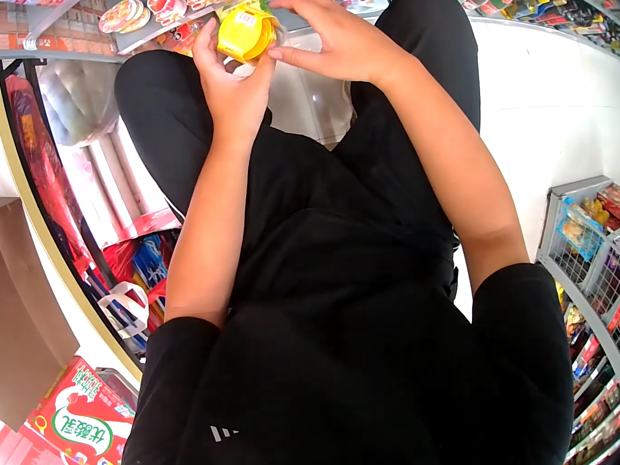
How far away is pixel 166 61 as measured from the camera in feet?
0.993

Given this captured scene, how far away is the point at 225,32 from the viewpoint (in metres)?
0.249

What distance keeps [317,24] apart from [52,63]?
72.3 centimetres

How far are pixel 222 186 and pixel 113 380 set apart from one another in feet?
1.660

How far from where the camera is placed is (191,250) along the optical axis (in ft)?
1.044

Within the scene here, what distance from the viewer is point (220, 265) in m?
0.326

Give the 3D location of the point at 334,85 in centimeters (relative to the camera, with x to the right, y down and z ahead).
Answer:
(9.5, -46.5, 80.4)

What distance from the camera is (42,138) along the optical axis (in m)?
0.288

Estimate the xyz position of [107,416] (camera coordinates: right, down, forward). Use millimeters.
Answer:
(-410, 413, 384)

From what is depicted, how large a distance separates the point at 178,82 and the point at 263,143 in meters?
0.149

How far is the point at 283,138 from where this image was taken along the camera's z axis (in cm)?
40.0

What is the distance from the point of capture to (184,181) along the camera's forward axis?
0.340 metres

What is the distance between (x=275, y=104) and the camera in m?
0.842

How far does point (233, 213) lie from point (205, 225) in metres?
0.036

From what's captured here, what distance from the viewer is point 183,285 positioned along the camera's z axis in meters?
0.320

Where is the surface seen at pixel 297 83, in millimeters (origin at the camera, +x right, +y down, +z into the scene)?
(-23, -486, 827)

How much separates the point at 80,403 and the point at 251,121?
0.596m
